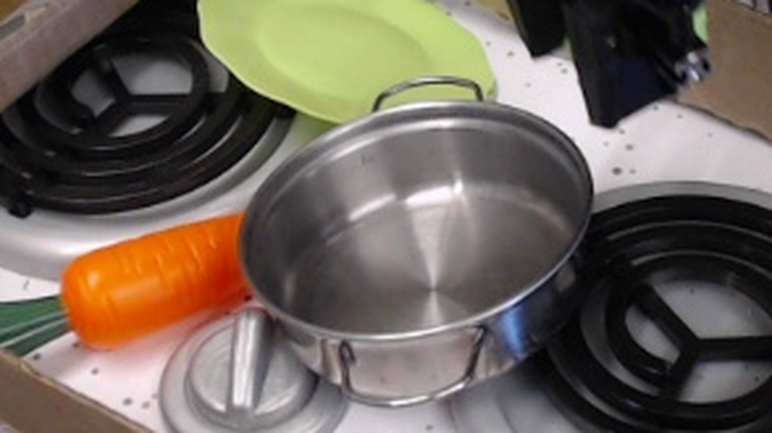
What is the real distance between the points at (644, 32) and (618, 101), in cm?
3.2
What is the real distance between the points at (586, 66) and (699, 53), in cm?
3.7
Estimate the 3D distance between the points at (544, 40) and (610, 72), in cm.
5.6
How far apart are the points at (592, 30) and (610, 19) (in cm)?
0.5
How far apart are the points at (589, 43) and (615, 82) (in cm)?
1.5
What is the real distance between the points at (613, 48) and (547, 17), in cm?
5.6
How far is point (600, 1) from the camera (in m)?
0.384
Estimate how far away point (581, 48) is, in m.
0.398
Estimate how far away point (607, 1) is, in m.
0.383
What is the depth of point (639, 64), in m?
0.413
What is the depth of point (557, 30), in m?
0.448
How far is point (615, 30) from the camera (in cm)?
38.5
